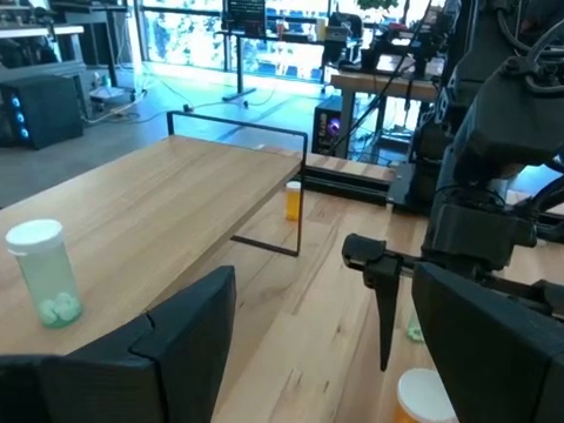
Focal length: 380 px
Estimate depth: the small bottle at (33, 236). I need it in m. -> Looks like 0.209 metres.
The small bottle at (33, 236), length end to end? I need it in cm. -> My estimate is 6.5 centimetres.
